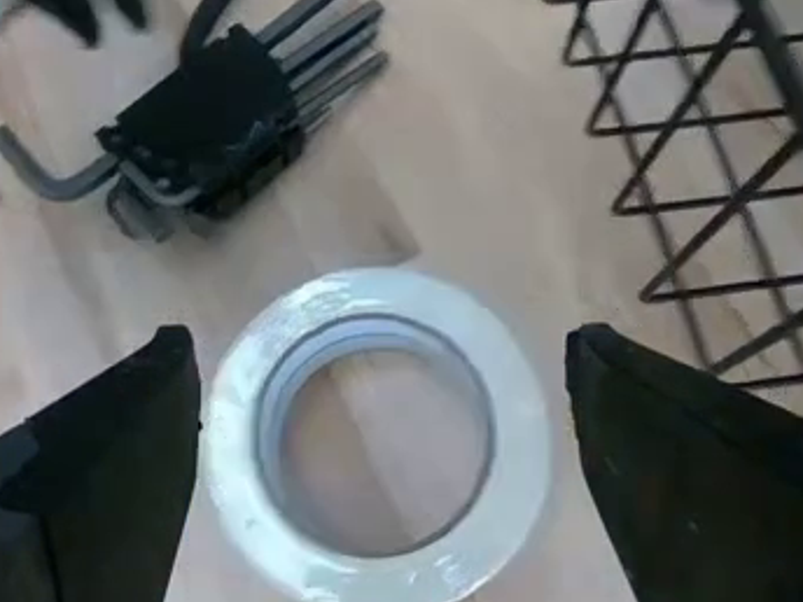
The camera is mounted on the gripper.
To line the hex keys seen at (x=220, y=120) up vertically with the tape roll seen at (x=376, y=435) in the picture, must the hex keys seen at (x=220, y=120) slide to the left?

No.

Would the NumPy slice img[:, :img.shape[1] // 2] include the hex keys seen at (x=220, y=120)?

Yes.

